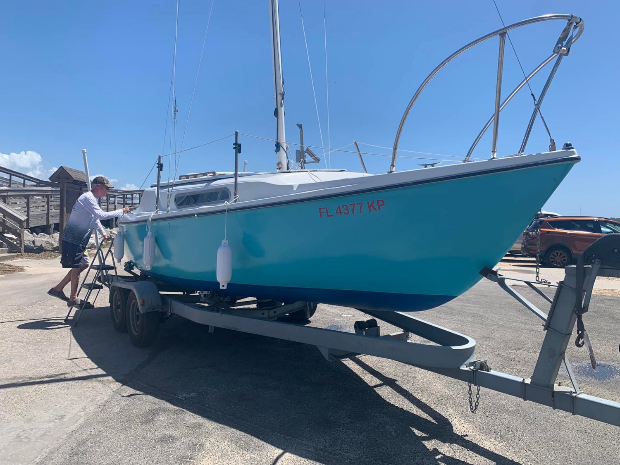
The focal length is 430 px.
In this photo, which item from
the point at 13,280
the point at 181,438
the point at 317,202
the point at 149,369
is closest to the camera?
the point at 181,438

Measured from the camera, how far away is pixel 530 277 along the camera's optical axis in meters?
10.1

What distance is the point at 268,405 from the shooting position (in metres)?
3.42

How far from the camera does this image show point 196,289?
5.35 m

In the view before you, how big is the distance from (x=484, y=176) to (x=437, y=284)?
36.6 inches

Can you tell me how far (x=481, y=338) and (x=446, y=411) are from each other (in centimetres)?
228

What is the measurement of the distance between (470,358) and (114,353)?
3.76 metres

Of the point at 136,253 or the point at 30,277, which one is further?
the point at 30,277

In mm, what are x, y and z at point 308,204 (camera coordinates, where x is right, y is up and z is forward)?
(-16, 239, 3652)

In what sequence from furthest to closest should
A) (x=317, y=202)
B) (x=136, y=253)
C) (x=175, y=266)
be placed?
(x=136, y=253) → (x=175, y=266) → (x=317, y=202)

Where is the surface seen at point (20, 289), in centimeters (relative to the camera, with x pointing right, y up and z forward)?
(-556, -109, 824)

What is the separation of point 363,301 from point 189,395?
5.49 feet

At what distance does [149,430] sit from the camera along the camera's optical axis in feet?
9.72

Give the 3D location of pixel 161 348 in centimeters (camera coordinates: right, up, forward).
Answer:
(-172, -134, 497)

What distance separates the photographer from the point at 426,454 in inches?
106

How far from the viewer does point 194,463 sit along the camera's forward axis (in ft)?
8.43

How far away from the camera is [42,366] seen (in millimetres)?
4207

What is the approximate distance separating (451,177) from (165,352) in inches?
141

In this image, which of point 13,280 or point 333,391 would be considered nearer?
point 333,391

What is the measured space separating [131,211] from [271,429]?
4628 millimetres

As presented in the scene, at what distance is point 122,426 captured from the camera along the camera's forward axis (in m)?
3.00

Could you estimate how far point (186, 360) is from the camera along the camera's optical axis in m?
4.52

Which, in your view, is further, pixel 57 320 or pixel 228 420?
pixel 57 320
